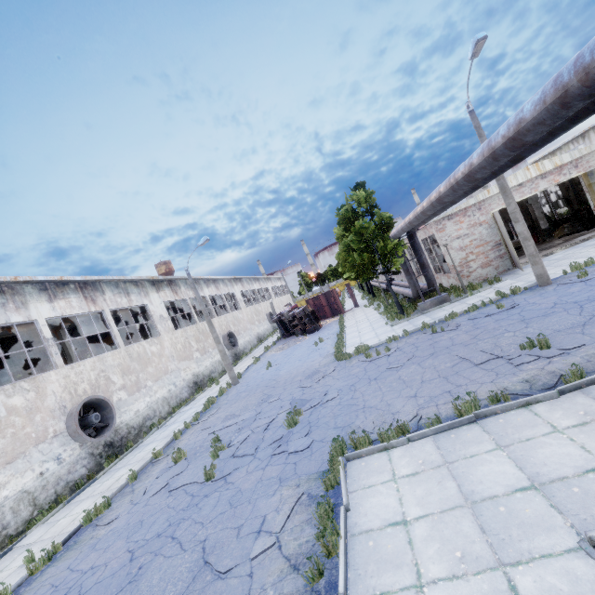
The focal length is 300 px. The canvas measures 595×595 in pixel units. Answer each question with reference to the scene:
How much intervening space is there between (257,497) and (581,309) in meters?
11.2

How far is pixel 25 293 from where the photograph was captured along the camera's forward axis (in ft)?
47.5

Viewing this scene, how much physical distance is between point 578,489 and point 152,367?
2144 centimetres

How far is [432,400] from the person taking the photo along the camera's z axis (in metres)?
7.98

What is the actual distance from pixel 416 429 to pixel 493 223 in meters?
18.2

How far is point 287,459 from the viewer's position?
26.7 ft

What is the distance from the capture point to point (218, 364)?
28781 mm

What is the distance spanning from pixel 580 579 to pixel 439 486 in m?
2.06

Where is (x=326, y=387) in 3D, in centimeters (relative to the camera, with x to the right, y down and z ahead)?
(123, 378, 1252)

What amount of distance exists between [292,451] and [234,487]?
5.73 ft

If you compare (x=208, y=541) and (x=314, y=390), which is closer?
(x=208, y=541)

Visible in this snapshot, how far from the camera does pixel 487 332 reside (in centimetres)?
1096

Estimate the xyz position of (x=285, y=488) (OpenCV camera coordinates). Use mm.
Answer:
(-271, 4448, 6926)

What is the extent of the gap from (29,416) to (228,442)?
29.3 feet

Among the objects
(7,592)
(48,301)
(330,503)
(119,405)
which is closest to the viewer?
(330,503)

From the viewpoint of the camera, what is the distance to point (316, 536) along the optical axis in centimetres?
509

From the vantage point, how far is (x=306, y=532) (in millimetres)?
5406

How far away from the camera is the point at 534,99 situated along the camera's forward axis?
4.38 meters

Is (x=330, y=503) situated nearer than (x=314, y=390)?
Yes

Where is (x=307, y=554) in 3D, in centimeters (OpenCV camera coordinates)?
(16, 427, 494)

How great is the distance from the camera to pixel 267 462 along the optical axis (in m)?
8.47

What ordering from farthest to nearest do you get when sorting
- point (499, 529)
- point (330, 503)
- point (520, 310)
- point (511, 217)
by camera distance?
point (511, 217) → point (520, 310) → point (330, 503) → point (499, 529)

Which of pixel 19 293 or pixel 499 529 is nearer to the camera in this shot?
pixel 499 529
